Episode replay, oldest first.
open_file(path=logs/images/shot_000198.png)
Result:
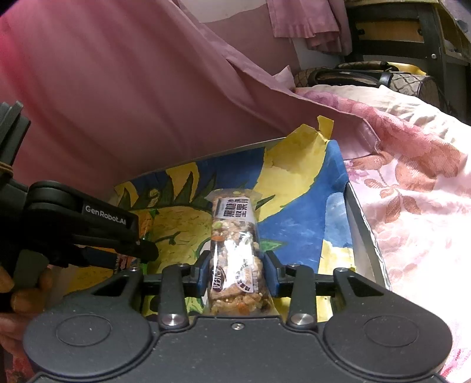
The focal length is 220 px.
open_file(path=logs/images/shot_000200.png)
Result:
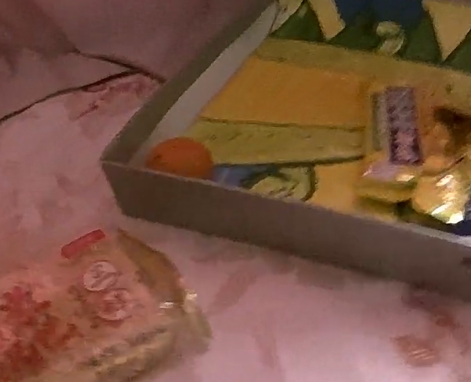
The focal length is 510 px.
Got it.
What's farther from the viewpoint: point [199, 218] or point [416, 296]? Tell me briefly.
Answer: Point [199, 218].
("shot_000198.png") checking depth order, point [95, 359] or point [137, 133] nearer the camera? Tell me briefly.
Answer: point [95, 359]
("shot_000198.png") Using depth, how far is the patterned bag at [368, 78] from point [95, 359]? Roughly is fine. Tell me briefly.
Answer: 48 centimeters or so.
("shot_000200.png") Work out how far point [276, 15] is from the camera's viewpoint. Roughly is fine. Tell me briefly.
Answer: 41 centimeters.
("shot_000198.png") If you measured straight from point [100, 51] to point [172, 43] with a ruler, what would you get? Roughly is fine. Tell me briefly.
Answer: Around 12 centimeters.
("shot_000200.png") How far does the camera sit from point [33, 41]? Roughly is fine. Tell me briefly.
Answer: 42 centimeters.
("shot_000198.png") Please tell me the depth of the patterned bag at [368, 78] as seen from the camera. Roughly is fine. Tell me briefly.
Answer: 31 centimeters or so.
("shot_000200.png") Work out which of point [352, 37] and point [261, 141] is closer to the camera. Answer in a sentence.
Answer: Point [261, 141] is closer.
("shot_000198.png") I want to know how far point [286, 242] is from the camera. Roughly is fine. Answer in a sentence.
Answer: It's roughly 18 centimeters from the lens.
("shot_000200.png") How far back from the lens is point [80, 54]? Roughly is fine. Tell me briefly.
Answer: Roughly 41 centimeters.
